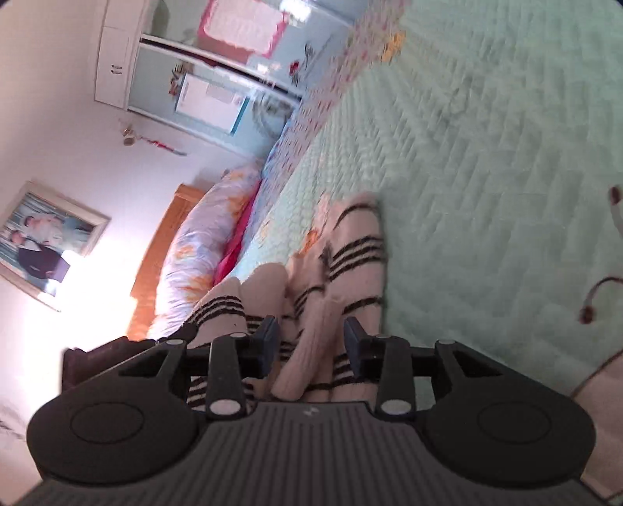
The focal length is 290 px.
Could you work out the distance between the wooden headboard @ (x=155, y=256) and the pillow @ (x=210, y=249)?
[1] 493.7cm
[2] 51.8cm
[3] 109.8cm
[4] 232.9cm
[2]
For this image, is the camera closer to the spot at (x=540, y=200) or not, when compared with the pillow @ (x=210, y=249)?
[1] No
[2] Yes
[2]
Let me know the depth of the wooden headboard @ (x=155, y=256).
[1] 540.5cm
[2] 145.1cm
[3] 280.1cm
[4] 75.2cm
[2]
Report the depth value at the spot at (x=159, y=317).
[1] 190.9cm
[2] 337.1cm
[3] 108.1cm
[3]
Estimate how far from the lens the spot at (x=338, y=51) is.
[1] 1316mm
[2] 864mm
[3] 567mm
[2]
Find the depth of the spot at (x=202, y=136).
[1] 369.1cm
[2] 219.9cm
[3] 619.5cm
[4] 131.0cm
[2]
